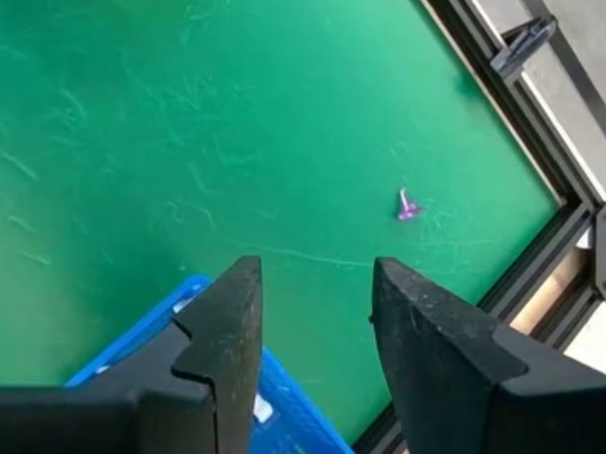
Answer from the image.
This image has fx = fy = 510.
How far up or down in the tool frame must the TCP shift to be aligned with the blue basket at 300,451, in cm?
20.8 centimetres down.

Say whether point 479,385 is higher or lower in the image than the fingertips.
Lower.

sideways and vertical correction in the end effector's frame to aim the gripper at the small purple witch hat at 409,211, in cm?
8.2 centimetres to the right, 8.4 centimetres down.

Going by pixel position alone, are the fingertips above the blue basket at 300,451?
Yes.

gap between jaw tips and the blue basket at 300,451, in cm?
25.6 centimetres.

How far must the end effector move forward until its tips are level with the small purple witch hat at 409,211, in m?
0.253 metres.

